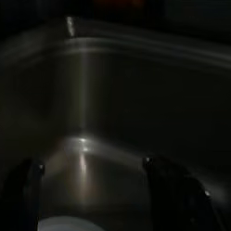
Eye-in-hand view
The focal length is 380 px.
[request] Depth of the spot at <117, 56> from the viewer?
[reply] About 54.8 cm
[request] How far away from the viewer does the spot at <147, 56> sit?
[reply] About 53.3 cm
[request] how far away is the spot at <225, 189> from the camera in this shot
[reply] About 53.0 cm
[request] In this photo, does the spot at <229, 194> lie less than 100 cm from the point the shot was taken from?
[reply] Yep
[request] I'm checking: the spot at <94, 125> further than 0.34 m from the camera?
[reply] Yep
